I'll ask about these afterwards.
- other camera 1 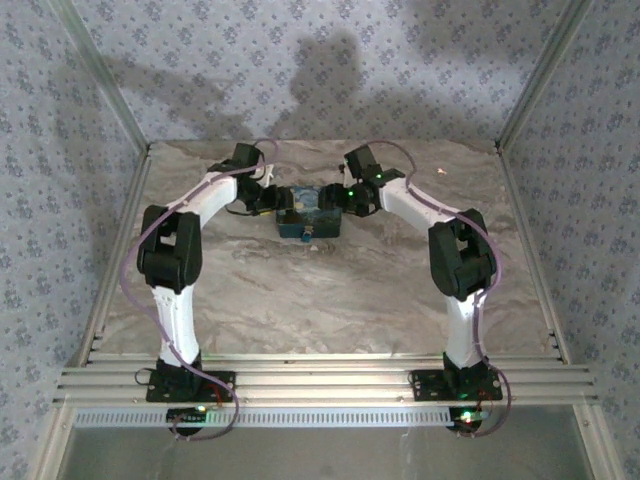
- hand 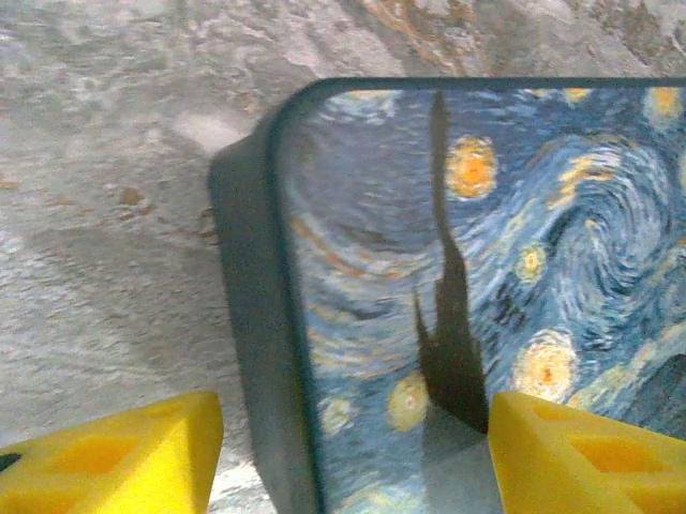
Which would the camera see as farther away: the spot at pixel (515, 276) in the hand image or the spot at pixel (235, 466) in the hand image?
the spot at pixel (235, 466) in the hand image
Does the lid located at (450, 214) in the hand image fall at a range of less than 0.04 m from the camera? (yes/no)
no
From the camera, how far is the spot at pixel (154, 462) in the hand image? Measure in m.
0.065 m
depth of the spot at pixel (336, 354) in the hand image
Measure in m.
0.073 m
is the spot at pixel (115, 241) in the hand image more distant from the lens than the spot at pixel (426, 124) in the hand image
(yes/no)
yes
